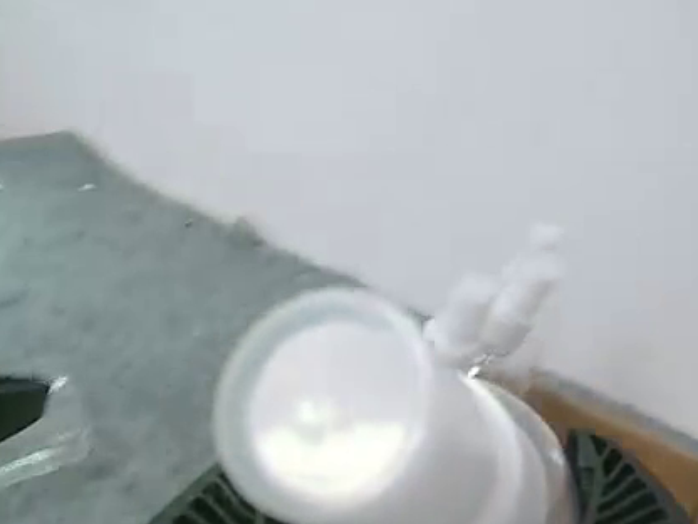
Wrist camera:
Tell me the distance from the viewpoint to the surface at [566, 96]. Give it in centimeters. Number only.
48.5
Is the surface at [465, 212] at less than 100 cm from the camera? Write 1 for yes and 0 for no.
1
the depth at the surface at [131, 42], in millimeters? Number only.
714
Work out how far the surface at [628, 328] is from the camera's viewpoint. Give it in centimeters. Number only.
49.6
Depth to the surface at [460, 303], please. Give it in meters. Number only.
0.277
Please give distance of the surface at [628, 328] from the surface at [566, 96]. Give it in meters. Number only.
0.160
